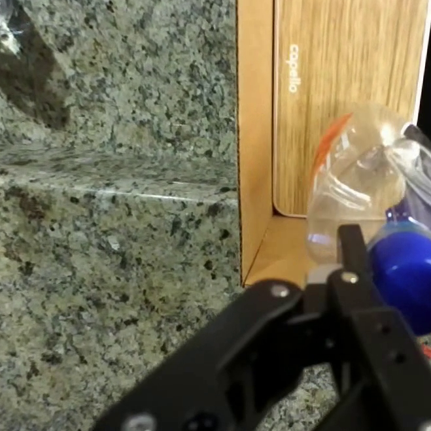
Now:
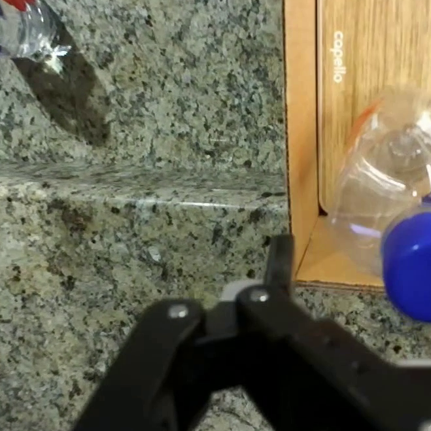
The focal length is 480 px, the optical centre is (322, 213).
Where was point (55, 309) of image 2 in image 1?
[12, 293]
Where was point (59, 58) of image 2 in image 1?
[16, 38]
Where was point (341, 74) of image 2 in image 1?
[296, 84]
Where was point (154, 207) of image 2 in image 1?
[114, 198]
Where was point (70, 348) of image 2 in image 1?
[28, 331]
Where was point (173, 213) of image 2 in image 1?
[133, 204]
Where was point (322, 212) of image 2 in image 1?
[276, 214]
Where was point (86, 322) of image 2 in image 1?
[44, 306]
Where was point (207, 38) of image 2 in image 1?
[170, 28]
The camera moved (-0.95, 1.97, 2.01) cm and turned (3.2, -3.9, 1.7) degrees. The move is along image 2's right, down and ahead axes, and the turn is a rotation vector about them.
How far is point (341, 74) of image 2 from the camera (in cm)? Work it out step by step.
Same point in image 1: (296, 84)
Lens distortion: small
With the camera's turn undone = (296, 84) rotated by (-3.2, 3.9, -1.7) degrees = (325, 113)
Parallax in y = 113 - 74 = 39 px
Pixels from centre = 113 - 213 = -100 px
Depth = (focal length · move down - pixels from centre · move ahead) / parallax = (480 · 1.97 - (-100) · 2.01) / 39 = (945.6 - (-201)) / 39 = 1146.6 / 39 = 29.4 cm
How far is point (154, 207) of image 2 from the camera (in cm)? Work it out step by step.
Same point in image 1: (114, 198)
Lens distortion: small
With the camera's turn undone = (114, 198) rotated by (-3.2, 3.9, -1.7) degrees = (152, 230)
Parallax in y = 230 - 207 = 23 px
Pixels from centre = 230 - 213 = 17 px
Depth = (focal length · move down - pixels from centre · move ahead) / parallax = (480 · 1.97 - 17 · 2.01) / 23 = (945.6 - 34.17) / 23 = 911.43 / 23 = 39.6 cm
